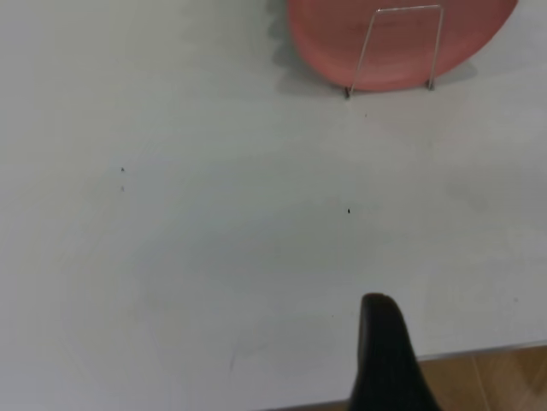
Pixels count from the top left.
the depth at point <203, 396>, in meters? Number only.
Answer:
0.40
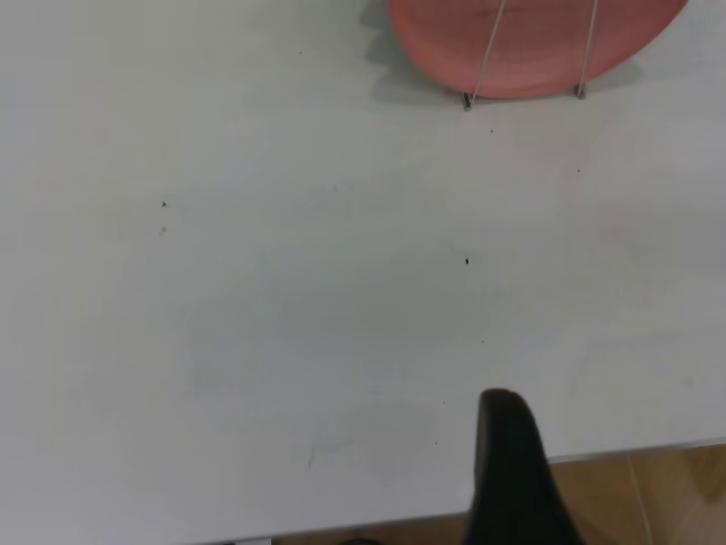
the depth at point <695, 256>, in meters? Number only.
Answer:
0.46
